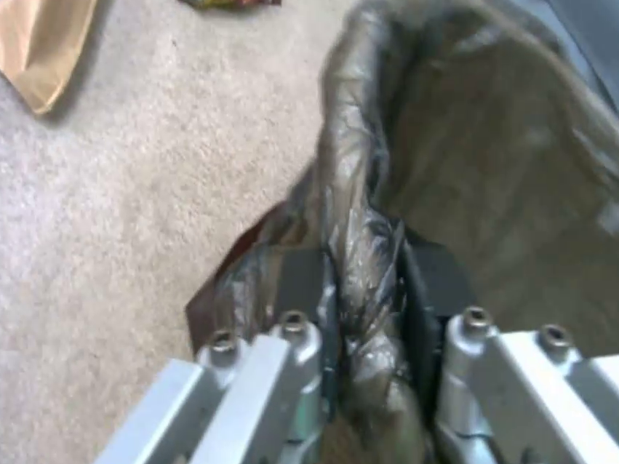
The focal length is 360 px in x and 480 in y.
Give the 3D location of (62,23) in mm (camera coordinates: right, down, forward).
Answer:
(-218, -138, 316)

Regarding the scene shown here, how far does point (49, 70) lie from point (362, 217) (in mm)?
316

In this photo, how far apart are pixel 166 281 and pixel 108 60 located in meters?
0.197

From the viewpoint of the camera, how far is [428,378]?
99mm

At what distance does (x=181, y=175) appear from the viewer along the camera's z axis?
357mm

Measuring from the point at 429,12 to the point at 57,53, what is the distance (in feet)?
1.026

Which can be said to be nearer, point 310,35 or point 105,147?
point 105,147

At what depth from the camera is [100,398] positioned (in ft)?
0.806

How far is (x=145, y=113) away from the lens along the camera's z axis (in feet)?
1.201

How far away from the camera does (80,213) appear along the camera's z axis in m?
0.292

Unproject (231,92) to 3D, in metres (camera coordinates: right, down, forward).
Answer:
(-0.095, -0.129, 0.443)

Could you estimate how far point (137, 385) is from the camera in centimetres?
26.1

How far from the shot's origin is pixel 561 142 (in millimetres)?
208

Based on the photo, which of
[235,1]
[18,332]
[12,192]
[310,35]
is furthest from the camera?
[310,35]

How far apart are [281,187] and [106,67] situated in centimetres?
20.2

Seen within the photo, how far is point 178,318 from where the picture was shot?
0.971 ft

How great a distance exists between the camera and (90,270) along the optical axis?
0.910ft

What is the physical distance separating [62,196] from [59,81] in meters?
0.080

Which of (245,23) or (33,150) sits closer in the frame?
(33,150)

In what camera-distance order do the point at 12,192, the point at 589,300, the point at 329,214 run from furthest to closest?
the point at 12,192 → the point at 589,300 → the point at 329,214

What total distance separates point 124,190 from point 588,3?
1.921ft

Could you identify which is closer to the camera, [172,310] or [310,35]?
[172,310]

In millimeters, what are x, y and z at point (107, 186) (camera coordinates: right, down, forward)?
(-177, -30, 313)
